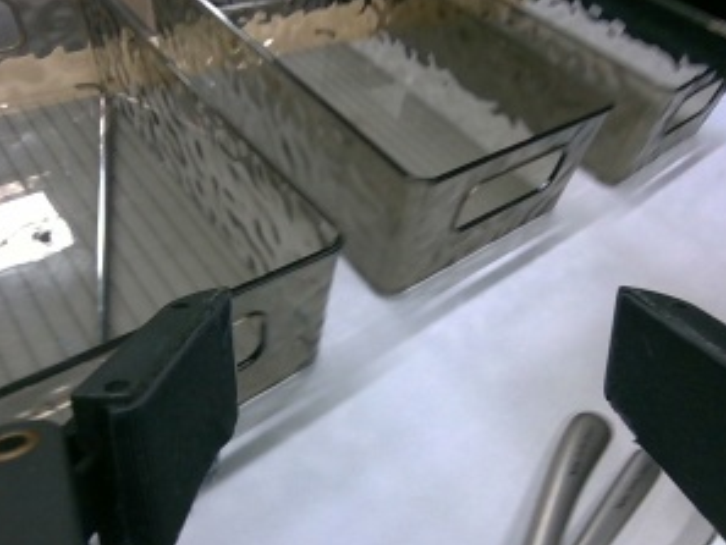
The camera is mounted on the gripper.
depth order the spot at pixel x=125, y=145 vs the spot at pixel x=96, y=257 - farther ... The spot at pixel x=125, y=145.
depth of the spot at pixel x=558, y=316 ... 28 cm.
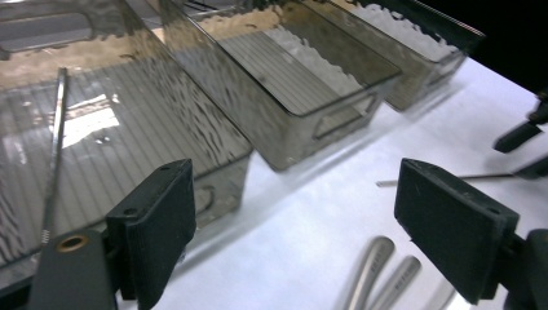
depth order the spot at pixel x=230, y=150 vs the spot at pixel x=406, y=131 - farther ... The spot at pixel x=406, y=131.
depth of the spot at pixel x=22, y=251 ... 19 cm.
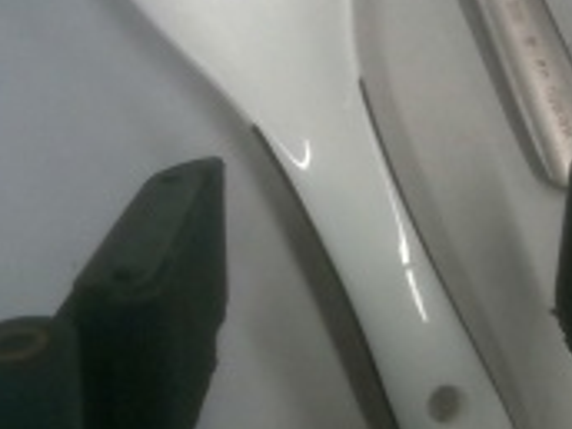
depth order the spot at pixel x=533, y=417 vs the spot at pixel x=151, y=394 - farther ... The spot at pixel x=533, y=417.
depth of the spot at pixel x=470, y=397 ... 11 cm.
